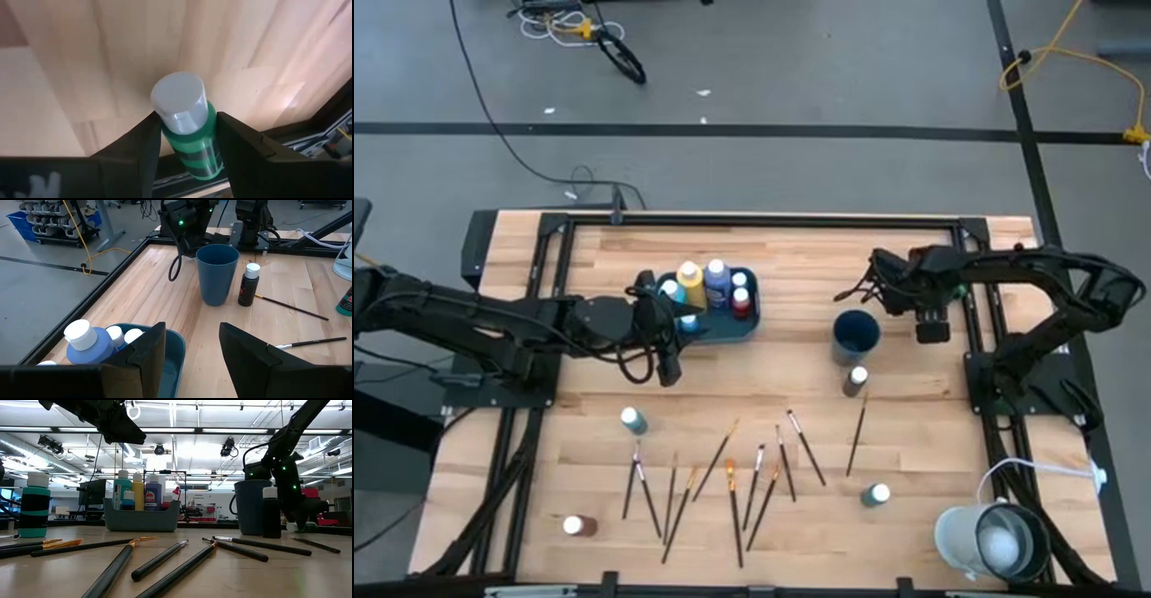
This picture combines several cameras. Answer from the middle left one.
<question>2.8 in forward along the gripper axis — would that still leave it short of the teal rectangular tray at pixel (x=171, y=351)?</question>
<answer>yes</answer>
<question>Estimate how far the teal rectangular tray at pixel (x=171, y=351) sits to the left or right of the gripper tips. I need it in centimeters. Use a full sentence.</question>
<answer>Measured sideways from the fingers, the position of the teal rectangular tray at pixel (x=171, y=351) is 2.1 cm left.</answer>
